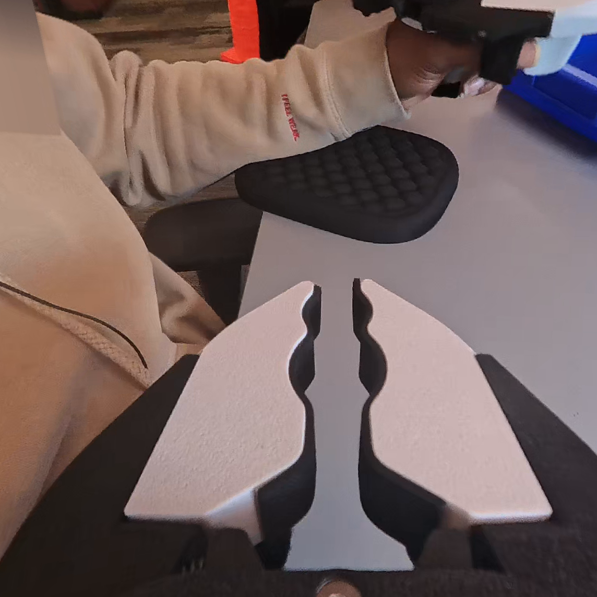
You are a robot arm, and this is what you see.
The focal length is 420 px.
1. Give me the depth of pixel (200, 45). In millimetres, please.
It's roughly 2543 millimetres from the lens.
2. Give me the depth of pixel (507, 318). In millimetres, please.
It's roughly 259 millimetres from the lens.
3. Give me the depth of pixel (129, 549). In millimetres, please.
It's roughly 61 millimetres from the lens.
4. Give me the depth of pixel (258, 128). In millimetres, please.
It's roughly 357 millimetres from the lens.
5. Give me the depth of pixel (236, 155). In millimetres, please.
It's roughly 371 millimetres from the lens.
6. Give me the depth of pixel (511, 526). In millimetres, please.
It's roughly 58 millimetres from the lens.
